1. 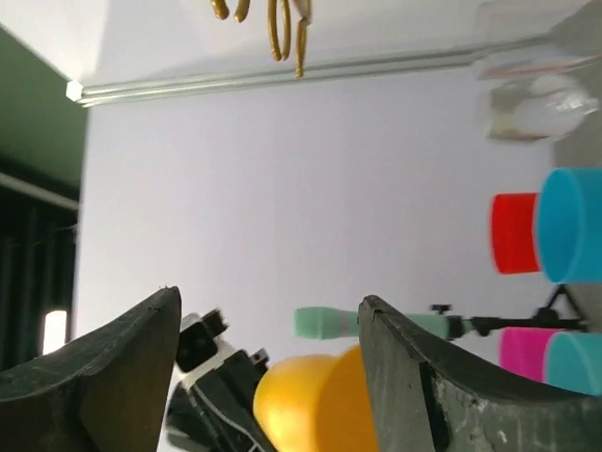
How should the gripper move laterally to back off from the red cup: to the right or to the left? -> left
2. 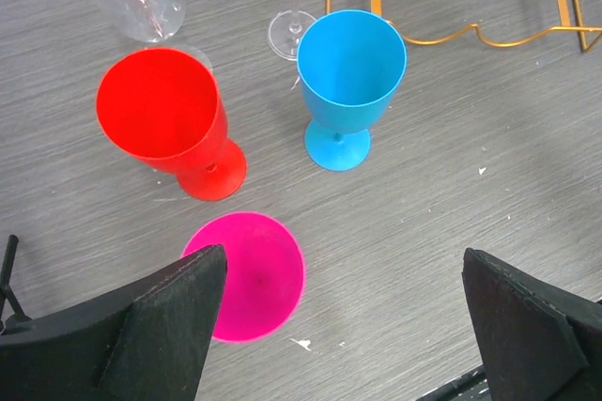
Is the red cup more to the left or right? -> left
